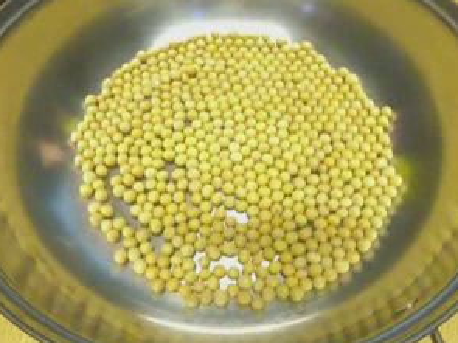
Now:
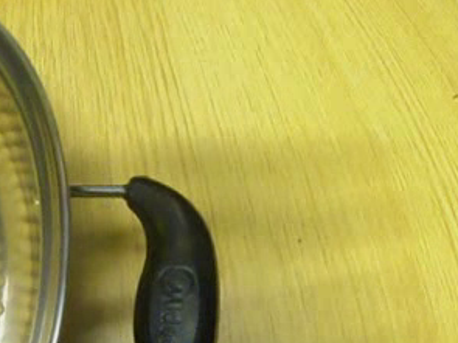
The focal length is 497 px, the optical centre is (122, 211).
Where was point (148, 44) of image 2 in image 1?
out of view
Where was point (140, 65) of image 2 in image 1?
out of view
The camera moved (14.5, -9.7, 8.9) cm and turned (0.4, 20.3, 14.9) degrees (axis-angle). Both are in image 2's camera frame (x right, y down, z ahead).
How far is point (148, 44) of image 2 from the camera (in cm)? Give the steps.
Same point in image 1: out of view, so can't triangulate
Depth ≈ 24.2 cm
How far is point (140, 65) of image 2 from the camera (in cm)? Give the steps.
Same point in image 1: out of view, so can't triangulate
Depth ≈ 23.6 cm
